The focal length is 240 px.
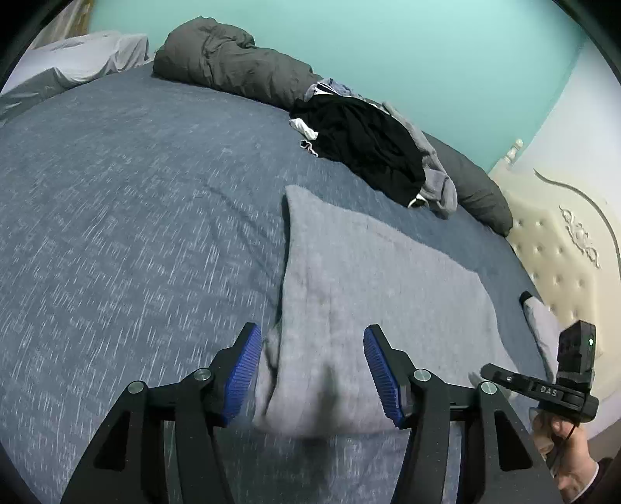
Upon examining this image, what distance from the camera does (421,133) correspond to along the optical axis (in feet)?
2.218

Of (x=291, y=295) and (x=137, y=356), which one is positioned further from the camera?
(x=291, y=295)

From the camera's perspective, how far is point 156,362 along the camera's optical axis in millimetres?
136

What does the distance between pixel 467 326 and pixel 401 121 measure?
0.637 m

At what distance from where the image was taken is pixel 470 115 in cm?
91.6

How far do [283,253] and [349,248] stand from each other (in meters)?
0.086

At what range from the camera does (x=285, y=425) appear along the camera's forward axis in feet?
0.474

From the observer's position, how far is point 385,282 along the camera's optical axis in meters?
0.295

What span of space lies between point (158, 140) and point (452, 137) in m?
1.377

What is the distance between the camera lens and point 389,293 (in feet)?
0.936

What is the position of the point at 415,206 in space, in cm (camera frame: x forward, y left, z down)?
(61.5, -29.3, -15.9)

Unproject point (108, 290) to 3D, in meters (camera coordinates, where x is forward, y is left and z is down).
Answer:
(0.143, 0.166, 0.022)

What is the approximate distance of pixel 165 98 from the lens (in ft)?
1.349

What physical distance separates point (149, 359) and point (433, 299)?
35.9 cm

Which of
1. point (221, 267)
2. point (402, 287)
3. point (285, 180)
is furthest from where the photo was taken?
point (285, 180)

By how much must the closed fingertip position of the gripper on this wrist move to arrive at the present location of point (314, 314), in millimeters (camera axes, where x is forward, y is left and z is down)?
(65, -3, 8)

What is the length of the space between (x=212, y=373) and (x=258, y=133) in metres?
0.509

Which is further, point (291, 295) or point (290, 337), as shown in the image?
point (291, 295)

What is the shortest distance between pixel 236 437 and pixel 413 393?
135 mm

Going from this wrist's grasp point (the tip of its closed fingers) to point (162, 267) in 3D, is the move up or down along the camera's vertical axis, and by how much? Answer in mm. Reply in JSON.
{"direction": "up", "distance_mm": 31}

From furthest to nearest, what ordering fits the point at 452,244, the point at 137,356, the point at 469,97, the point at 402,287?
the point at 469,97
the point at 452,244
the point at 402,287
the point at 137,356

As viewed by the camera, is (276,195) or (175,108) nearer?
(276,195)

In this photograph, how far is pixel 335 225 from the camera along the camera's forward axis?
309 mm

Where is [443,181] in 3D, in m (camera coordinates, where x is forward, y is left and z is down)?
(0.626, -0.409, -0.253)

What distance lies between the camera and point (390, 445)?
0.167m

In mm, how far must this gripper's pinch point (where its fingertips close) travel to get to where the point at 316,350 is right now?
54

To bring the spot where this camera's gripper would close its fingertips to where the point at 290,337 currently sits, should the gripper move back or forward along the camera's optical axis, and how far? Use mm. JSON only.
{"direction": "forward", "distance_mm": 42}
